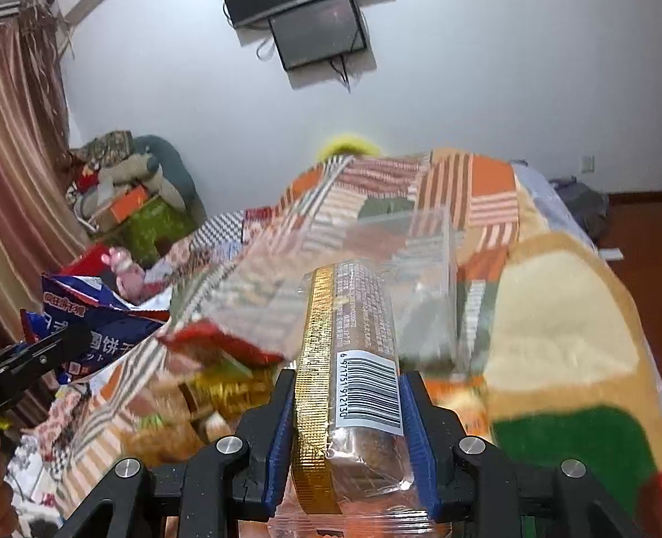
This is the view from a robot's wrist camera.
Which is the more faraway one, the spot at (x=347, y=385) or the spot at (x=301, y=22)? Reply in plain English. The spot at (x=301, y=22) is the farther one.
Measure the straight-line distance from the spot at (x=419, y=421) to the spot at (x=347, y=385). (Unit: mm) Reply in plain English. Straight line: 27 mm.
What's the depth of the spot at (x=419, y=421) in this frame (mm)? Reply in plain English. 82 mm or so.
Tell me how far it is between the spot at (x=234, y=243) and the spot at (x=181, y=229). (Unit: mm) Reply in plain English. Around 763 mm.
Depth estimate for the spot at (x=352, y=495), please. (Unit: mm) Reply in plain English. Somewhere near 84 mm.
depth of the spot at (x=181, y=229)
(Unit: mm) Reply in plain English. I'd say 1726 mm.
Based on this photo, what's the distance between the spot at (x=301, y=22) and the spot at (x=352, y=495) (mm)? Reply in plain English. Estimated: 1607 mm.
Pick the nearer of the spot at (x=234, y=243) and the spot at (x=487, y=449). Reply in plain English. That would be the spot at (x=487, y=449).
